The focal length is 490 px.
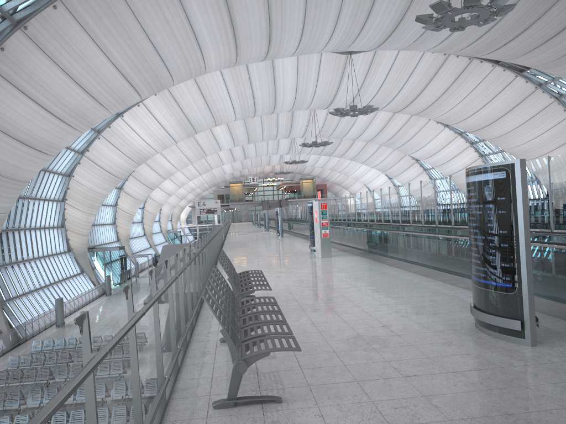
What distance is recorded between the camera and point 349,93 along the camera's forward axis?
149 feet

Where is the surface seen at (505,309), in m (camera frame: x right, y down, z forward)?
(2.32, 1.02, 5.11)

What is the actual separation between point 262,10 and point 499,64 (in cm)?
2537

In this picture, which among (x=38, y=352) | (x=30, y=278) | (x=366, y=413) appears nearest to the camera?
(x=38, y=352)

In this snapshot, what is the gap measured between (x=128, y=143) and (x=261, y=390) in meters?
41.2

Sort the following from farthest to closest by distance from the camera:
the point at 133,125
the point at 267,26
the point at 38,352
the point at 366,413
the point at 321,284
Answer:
1. the point at 133,125
2. the point at 267,26
3. the point at 321,284
4. the point at 366,413
5. the point at 38,352

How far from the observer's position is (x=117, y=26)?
22980 millimetres

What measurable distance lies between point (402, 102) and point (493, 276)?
4440cm

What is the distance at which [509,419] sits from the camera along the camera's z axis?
130 inches

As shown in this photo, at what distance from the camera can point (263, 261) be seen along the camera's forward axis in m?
15.6

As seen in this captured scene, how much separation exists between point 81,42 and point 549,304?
22884mm

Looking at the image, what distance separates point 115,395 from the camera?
2781 mm

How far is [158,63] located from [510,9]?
1715 cm

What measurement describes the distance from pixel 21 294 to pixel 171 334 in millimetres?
31226

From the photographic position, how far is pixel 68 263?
139ft

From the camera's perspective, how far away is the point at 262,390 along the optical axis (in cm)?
412

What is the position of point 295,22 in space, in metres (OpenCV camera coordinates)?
(0.71, -10.29, 26.64)

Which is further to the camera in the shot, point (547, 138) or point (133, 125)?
point (547, 138)

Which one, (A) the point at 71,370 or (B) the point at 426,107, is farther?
(B) the point at 426,107

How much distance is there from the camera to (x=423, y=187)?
46.4 ft

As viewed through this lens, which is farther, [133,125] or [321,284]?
[133,125]

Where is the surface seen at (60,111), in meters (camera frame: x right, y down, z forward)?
(-11.58, -5.25, 25.52)

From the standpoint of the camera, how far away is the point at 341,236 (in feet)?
60.0
